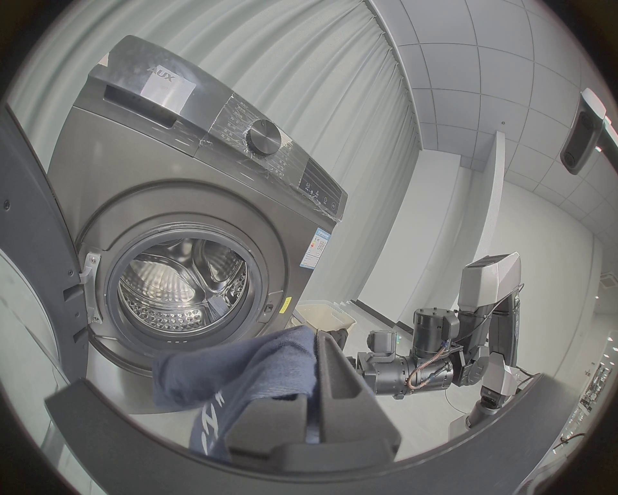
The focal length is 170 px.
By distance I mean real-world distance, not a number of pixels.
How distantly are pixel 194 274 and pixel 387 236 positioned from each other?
2531 mm

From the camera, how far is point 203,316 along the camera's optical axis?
1.539ft

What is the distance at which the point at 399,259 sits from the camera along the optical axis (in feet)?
7.584

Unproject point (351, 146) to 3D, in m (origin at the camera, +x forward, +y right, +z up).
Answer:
(1.184, 0.344, 0.805)

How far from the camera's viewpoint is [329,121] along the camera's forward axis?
3.129 feet

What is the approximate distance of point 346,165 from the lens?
122.2 centimetres

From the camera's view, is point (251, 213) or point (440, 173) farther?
point (440, 173)

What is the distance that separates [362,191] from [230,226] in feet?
4.831

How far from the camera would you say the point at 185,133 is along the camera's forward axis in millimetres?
168

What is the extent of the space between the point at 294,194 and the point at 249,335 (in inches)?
15.00

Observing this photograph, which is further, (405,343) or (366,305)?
(366,305)

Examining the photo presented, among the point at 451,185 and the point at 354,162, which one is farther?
the point at 451,185

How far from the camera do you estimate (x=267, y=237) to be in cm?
34.3

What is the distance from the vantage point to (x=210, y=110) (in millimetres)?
172

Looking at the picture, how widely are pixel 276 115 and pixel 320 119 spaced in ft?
1.089

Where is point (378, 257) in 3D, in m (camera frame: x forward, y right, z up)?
(2.476, 1.086, -0.152)

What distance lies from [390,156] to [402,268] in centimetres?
156.0

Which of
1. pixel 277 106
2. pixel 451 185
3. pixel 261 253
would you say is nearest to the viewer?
pixel 261 253

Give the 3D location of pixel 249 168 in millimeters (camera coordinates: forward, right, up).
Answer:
(251, -97, 130)

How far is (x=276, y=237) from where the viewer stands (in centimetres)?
35.5

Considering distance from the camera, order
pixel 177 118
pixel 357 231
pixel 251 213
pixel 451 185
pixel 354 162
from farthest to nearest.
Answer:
1. pixel 451 185
2. pixel 357 231
3. pixel 354 162
4. pixel 251 213
5. pixel 177 118

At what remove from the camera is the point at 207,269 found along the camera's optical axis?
558 millimetres

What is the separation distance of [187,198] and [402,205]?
9.306ft
